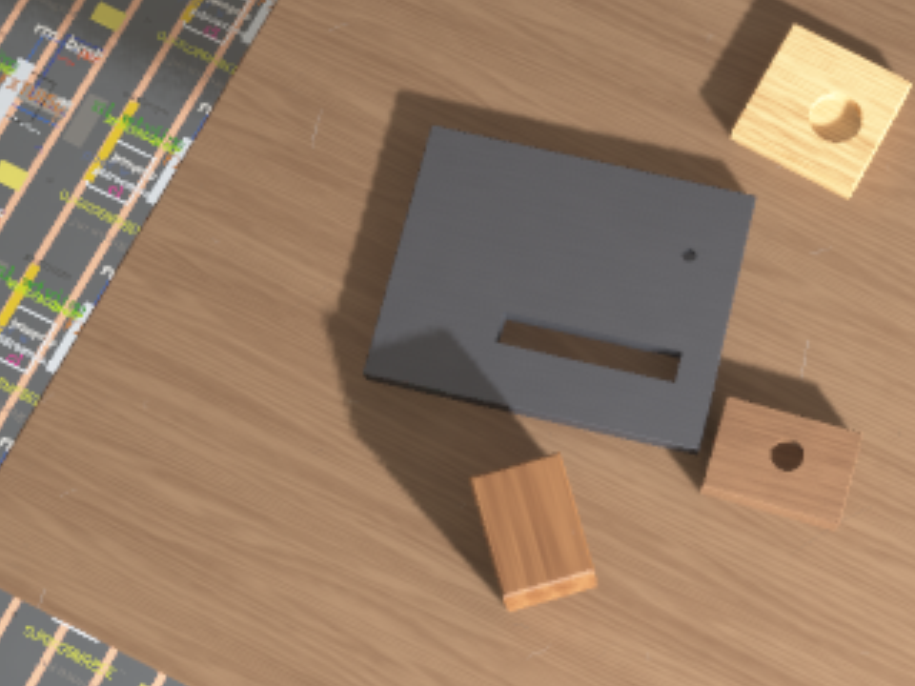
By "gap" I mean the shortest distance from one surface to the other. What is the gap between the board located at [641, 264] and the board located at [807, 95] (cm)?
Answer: 2.3
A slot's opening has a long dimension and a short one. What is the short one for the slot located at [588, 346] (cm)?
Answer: 1.4
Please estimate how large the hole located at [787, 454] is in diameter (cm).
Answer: 1.4
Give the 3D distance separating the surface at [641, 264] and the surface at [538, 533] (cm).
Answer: 13.7
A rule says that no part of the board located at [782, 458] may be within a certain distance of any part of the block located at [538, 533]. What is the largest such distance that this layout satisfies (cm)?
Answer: 5.5
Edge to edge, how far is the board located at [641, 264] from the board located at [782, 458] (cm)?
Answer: 0.5
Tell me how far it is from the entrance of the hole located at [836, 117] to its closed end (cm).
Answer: 0.6
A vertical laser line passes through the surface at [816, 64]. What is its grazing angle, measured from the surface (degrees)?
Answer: 90
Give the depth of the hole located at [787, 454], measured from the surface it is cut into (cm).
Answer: 0.8
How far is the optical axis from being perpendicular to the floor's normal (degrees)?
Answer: 73
